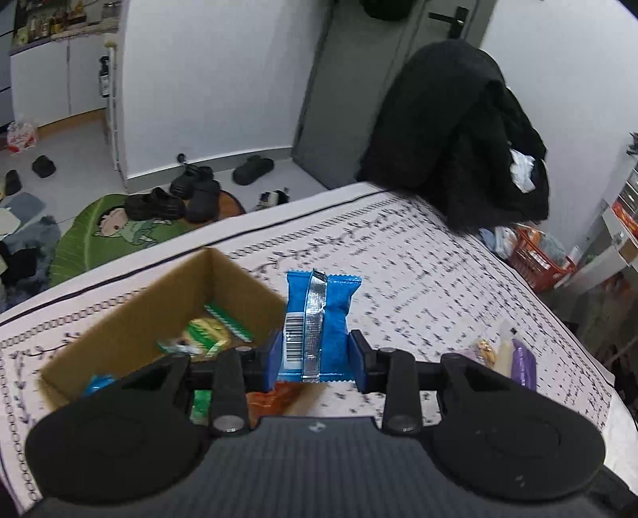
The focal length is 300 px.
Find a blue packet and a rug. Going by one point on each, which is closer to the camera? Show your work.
Blue packet: pixel (315, 333), depth: about 14.4 cm
Rug: pixel (103, 234), depth: about 92.9 cm
Depths: 14.4 < 92.9
Closer to the camera: blue packet
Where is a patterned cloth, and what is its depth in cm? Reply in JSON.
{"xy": [433, 290], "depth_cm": 42.7}
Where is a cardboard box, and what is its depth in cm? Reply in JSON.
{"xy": [120, 344], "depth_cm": 21.4}
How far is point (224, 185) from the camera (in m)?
1.34
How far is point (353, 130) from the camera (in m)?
1.28
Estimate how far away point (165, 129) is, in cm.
107.2
